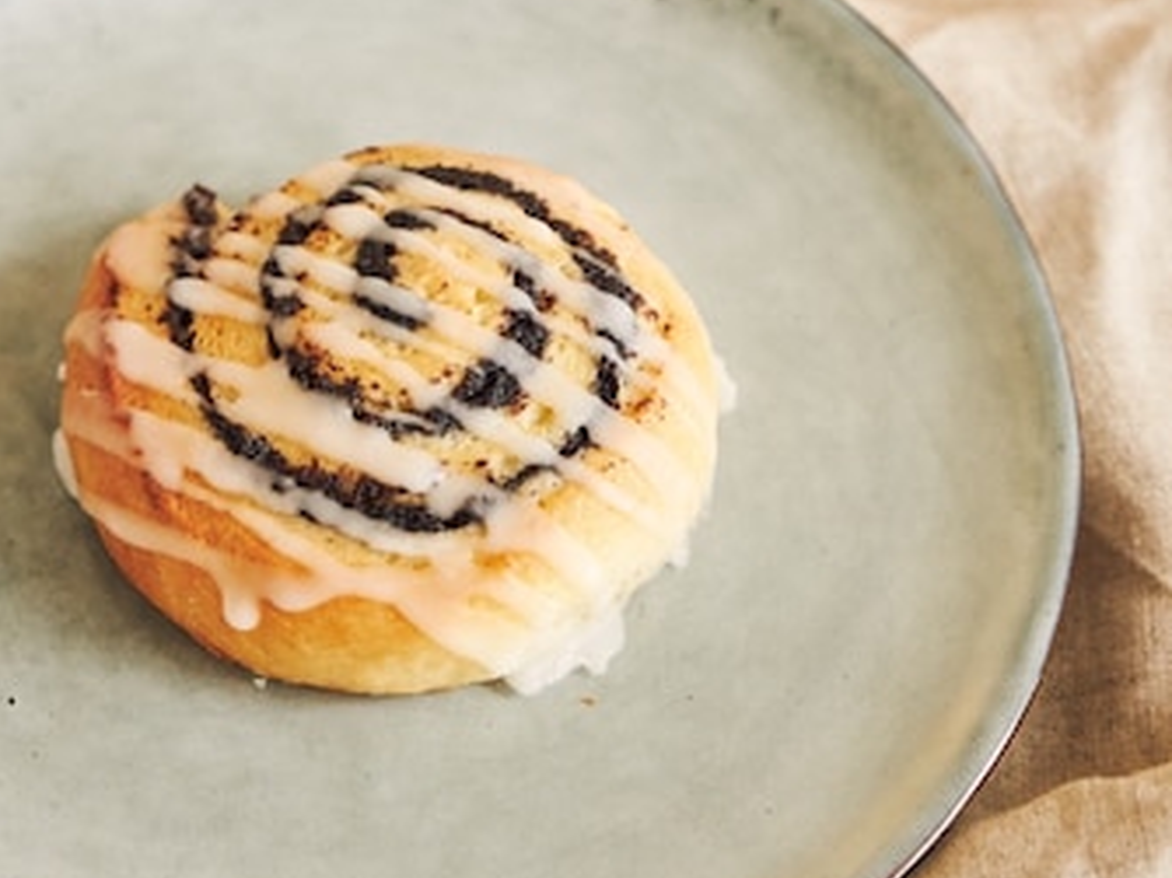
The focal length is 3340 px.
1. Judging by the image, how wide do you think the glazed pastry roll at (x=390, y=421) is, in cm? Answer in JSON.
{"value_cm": 10.0}
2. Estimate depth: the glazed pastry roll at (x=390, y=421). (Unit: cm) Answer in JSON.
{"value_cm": 50.8}
